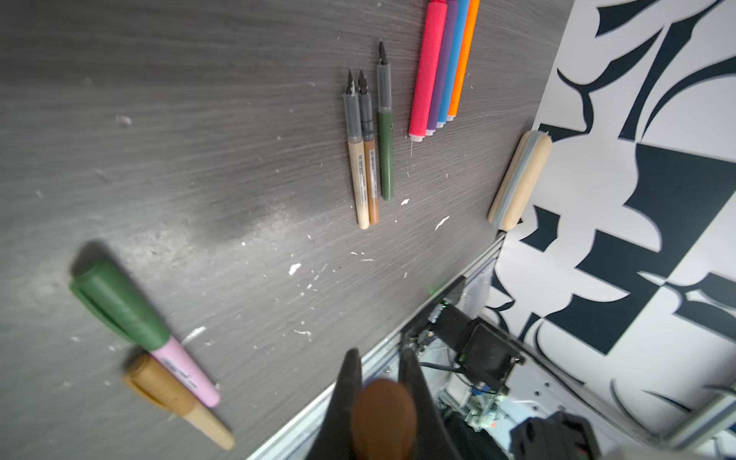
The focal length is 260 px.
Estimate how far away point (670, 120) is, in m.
0.423
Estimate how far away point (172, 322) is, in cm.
15.8
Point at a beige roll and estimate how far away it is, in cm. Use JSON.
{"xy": [520, 179], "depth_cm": 46.8}
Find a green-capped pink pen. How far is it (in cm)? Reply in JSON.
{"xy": [119, 303], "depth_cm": 12.5}
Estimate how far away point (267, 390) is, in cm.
24.6
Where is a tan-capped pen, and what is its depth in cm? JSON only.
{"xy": [160, 386], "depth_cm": 15.5}
